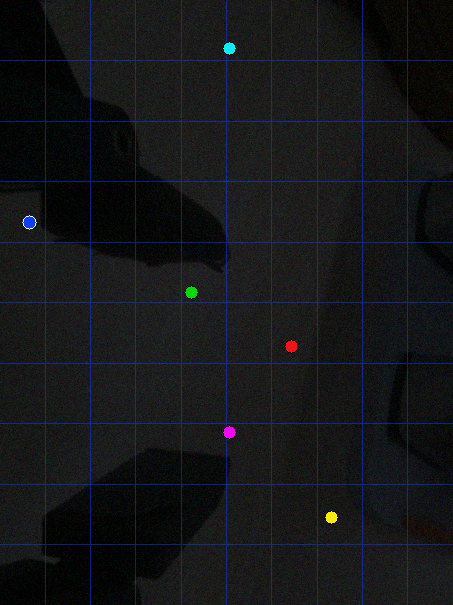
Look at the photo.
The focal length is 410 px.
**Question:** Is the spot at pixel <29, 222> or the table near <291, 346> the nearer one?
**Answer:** spot at pixel <29, 222>

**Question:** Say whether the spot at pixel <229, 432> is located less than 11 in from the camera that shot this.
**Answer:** Yes.

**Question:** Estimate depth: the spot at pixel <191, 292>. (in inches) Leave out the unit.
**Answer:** 7.0

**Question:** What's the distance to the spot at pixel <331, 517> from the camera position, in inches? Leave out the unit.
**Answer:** 7.5

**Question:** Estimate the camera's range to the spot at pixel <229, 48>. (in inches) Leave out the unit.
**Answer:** 8.8

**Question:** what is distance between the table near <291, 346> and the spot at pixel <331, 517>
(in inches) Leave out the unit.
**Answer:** 3.3

